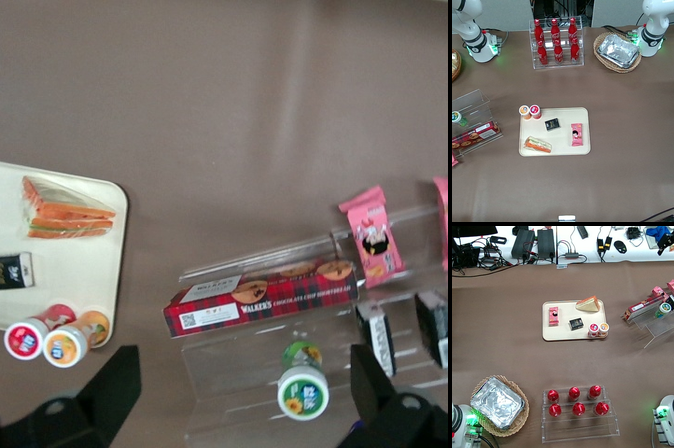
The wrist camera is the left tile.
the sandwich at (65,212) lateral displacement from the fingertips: Left: 27.0cm
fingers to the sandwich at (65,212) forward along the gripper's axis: 33.5cm
